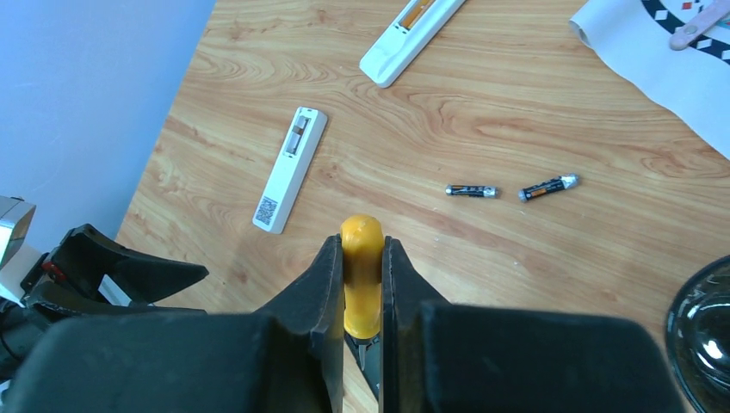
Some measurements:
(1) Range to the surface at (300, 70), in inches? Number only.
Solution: 19.0
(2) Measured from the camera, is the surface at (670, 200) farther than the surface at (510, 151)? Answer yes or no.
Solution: No
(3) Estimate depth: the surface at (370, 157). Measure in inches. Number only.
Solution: 15.2
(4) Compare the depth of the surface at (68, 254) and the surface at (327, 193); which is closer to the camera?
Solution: surface at (68, 254)
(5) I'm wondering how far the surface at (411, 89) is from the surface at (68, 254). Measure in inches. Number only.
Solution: 13.8
